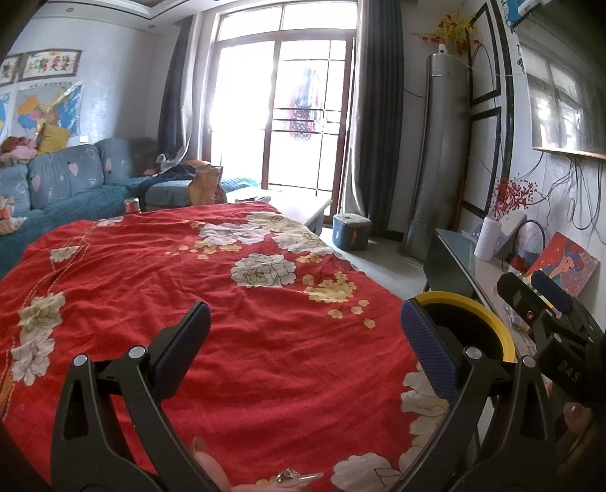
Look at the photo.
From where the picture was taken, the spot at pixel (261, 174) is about 250 centimeters away.
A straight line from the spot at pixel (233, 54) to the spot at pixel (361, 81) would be 164 centimeters long.
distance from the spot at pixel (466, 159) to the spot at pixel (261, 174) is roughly 207 centimeters
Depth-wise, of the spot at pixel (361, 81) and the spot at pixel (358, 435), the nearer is the spot at pixel (358, 435).
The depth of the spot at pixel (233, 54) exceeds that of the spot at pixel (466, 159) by 55 centimeters.
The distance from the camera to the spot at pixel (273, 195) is 162 centimeters.
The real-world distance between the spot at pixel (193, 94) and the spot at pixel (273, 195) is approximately 184 centimeters.
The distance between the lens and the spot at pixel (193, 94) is 212 centimeters.
